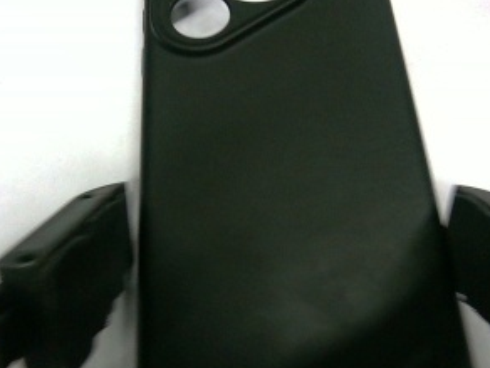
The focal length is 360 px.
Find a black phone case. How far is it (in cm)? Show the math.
Location: (299, 301)
Edge pixels: (143, 191), (430, 191)
Span in the image = 430 - 143 = 287 px
True span: about 7.1 cm
Distance from the camera = focal length * true span / span in the image = 360 * 7.1 / 287 = 8.9 cm
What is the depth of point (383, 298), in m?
0.08
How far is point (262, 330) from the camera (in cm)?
8.0
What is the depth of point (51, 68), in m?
0.11
